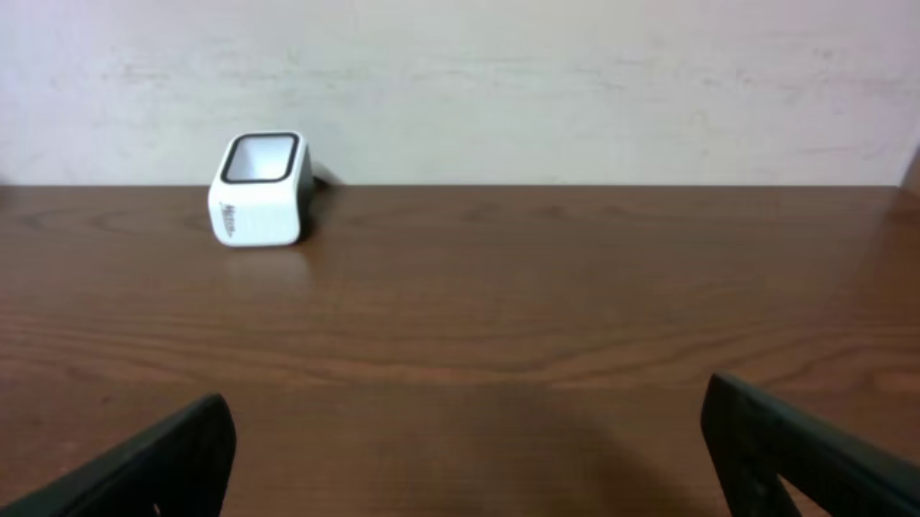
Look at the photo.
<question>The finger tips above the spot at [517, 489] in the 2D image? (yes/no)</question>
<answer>yes</answer>
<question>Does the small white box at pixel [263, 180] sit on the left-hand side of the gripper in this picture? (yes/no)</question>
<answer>yes</answer>
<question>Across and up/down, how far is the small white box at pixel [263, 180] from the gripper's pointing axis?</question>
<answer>19.2 cm to the left; 5.1 cm down</answer>
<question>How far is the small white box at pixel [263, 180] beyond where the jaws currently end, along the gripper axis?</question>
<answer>approximately 37.6 cm</answer>
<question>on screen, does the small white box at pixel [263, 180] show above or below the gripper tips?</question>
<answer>above</answer>
